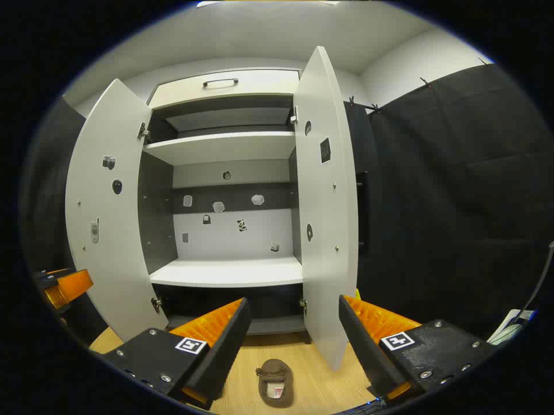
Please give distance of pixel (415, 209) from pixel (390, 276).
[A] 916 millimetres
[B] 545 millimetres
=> B
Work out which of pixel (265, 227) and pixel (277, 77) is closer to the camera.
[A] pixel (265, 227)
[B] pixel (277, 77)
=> B
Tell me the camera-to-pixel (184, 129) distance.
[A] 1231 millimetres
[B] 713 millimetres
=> B
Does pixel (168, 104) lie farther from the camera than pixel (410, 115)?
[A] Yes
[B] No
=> B
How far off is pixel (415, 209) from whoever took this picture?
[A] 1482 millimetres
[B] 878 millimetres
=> B
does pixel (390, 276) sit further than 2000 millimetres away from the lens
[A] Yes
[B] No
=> B
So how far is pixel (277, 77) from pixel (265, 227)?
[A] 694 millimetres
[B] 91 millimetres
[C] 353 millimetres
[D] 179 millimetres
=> A
